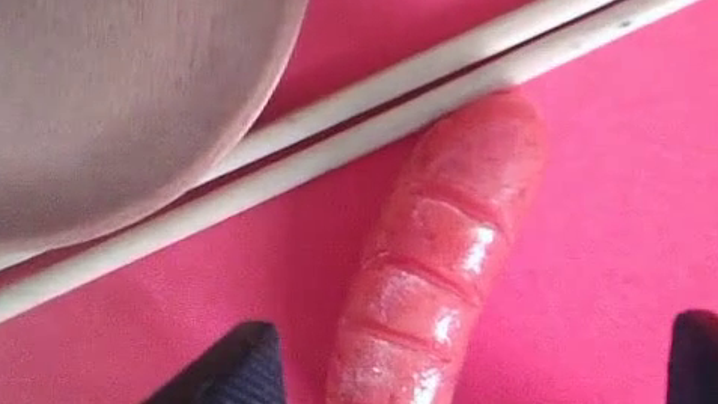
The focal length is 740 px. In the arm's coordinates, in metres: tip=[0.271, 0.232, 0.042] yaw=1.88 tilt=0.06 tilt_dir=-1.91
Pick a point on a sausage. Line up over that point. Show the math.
Sausage: at (423, 284)
Where the gripper would land: (478, 279)
Offset right in the picture ≈ -0.011 m
Offset up in the picture ≈ -0.001 m
Picture right, in the arm's axes = (cos(yaw), sin(yaw)) = (cos(1.88), sin(1.88)) = (-0.304, 0.953)
Picture up, in the arm's axes = (-sin(yaw), cos(yaw)) = (-0.953, -0.304)
Move = offset right × picture right + offset up × picture up = -0.011 × (-0.304, 0.953) + (-0.001) × (-0.953, -0.304) = (0.004, -0.010) m
New position = tip + move = (0.271, 0.232) + (0.004, -0.010) = (0.275, 0.222) m
Distance to move = √(0.004² + (-0.010)²) = 0.011 m
Already lined up (within 0.02 m)? 0.011 < 0.02, so yes
